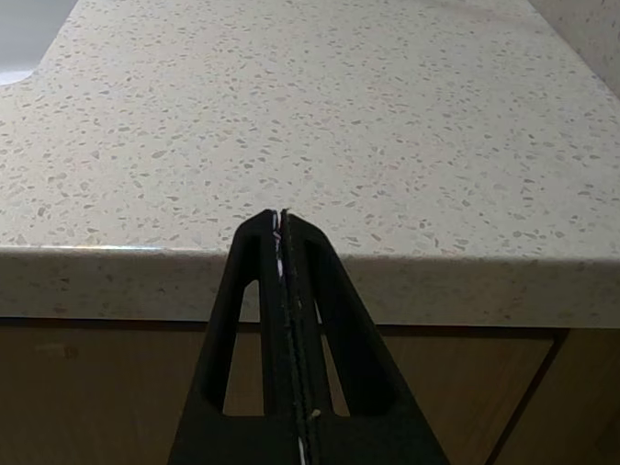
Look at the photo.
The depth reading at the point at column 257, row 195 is 8.2 inches.
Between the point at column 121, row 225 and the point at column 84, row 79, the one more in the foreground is the point at column 121, row 225.
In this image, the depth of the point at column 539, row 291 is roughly 7.8 inches.
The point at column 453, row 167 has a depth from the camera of 9.0 inches.
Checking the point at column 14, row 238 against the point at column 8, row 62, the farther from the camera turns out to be the point at column 8, row 62.
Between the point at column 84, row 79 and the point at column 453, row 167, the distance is 6.8 inches.
